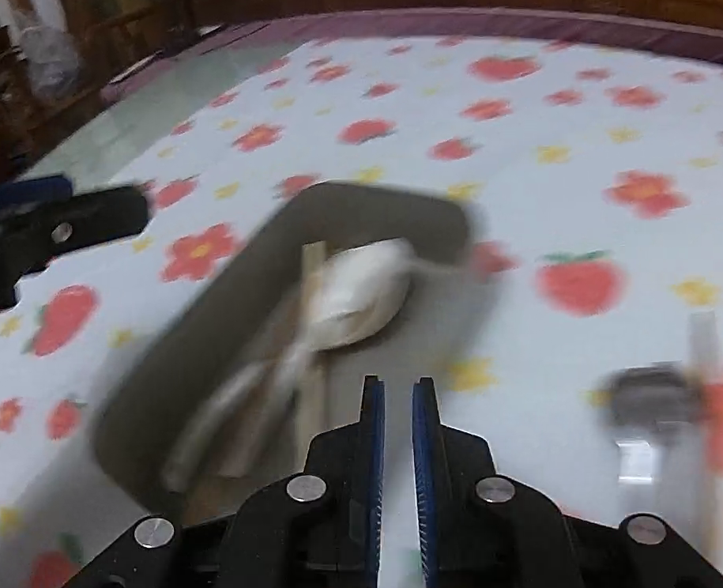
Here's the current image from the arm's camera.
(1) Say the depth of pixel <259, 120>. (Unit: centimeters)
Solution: 53.7 cm
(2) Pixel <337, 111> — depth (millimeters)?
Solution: 505 mm
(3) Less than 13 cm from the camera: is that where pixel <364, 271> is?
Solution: No
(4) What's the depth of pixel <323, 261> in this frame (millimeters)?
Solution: 298 mm
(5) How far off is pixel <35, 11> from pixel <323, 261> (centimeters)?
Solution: 223.5 cm
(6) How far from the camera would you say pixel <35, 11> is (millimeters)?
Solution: 1517 mm
